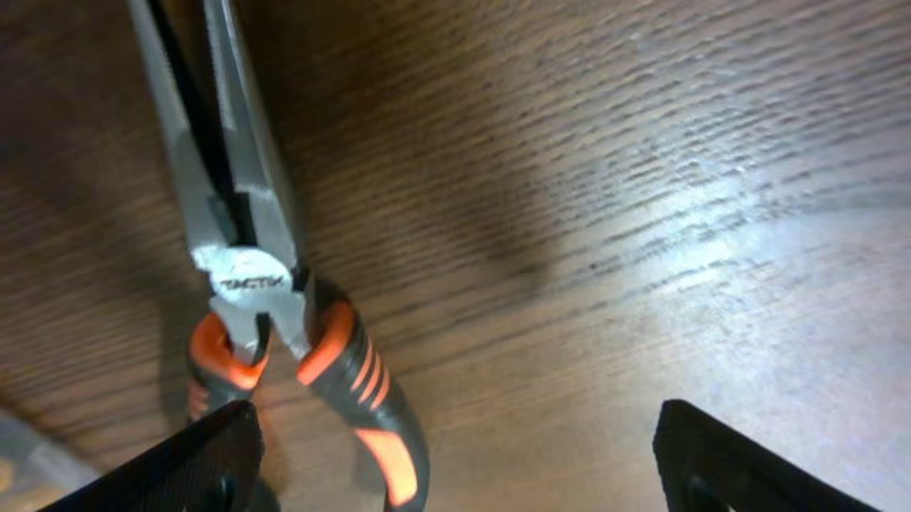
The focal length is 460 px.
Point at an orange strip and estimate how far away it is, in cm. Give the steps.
Pixel: (320, 357)
Edge pixels: (310, 383), (347, 304)
Size in the image = sqrt((347 - 310)^2 + (383 - 304)^2) = 87 px
Real size: about 1.9 cm
Depth = focal length * real size / size in the image = 460 * 1.9 / 87 = 10.0 cm
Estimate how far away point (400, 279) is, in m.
0.110
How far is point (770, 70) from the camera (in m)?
0.088
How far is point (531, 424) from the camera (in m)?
0.142
